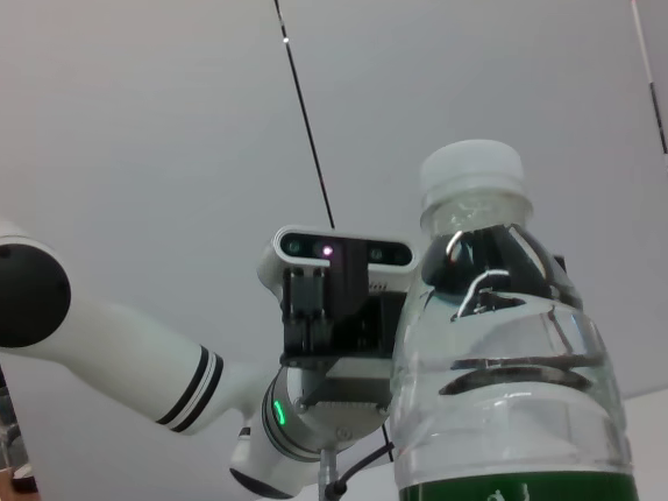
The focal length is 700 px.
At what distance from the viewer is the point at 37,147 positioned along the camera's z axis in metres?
0.782

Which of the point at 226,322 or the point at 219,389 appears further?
the point at 226,322

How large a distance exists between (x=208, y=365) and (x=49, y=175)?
43.1 centimetres

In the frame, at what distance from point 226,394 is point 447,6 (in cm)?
54.7

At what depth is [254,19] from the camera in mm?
792

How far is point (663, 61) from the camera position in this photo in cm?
78.8

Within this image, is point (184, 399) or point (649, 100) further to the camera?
point (649, 100)

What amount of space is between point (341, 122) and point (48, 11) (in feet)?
1.117

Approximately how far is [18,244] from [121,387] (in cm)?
10.4

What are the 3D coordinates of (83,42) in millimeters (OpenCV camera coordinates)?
(-275, -228, 780)

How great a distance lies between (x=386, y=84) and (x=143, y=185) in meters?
0.298

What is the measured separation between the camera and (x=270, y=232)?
806mm

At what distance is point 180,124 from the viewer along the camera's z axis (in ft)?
2.603

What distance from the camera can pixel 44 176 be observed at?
2.573 ft

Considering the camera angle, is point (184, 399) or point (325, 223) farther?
point (325, 223)

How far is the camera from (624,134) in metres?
0.827

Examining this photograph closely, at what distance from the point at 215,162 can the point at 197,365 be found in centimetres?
39.1

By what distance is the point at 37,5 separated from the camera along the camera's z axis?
0.773 m

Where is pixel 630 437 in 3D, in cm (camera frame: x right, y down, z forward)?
(30.4, 19.2, 72.9)

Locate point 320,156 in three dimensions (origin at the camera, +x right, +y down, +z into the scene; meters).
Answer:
(-0.015, -0.108, 0.806)

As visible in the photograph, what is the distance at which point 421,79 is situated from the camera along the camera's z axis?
80.8cm
